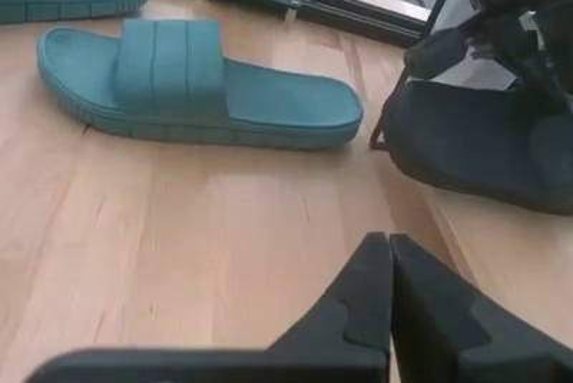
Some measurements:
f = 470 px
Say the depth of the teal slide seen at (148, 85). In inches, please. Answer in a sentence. I'd estimate 13.0 inches.
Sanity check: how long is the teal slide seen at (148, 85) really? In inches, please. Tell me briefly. Around 9.9 inches long.
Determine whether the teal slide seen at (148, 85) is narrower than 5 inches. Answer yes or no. Yes
